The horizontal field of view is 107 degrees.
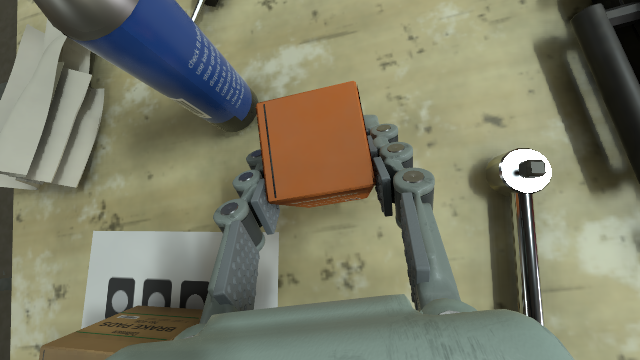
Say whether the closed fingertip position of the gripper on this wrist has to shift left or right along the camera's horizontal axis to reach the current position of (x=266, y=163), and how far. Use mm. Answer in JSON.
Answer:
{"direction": "left", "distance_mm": 27}

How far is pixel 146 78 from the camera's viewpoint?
0.474 feet

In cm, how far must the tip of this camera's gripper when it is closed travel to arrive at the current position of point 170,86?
10.8

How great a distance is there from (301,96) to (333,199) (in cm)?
5.8

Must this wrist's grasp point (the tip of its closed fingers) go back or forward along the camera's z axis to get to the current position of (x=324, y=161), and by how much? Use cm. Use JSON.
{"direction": "back", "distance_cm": 4.3}

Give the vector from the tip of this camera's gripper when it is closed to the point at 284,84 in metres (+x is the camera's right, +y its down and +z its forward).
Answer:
(-0.039, -0.082, 0.097)

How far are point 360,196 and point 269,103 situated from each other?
2.97 inches

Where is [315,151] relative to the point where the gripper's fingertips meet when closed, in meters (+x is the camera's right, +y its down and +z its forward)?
(-0.004, 0.004, -0.041)

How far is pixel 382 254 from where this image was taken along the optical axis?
0.208m

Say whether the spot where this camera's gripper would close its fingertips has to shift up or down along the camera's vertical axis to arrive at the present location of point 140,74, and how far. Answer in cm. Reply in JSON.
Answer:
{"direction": "up", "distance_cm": 4.5}

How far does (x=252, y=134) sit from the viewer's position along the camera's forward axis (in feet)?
0.799

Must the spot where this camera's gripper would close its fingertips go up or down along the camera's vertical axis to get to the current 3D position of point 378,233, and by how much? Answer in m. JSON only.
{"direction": "down", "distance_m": 0.064}

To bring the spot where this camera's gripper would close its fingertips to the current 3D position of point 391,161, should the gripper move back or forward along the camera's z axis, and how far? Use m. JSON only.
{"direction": "back", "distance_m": 0.044}

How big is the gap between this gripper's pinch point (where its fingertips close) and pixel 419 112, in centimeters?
12.3

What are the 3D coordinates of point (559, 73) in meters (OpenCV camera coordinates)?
(0.206, -0.092, 0.205)

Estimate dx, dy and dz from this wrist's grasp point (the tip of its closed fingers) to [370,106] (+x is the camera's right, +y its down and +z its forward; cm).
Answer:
(4.7, -5.3, 7.9)

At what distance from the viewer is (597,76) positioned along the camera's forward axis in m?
0.181

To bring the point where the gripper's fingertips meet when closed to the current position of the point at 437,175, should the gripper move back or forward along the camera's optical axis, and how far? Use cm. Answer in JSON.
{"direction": "forward", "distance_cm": 6.1}

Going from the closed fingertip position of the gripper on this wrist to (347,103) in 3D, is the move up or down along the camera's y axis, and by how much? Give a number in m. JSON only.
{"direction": "up", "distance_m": 0.018}

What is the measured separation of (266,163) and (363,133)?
0.152 ft
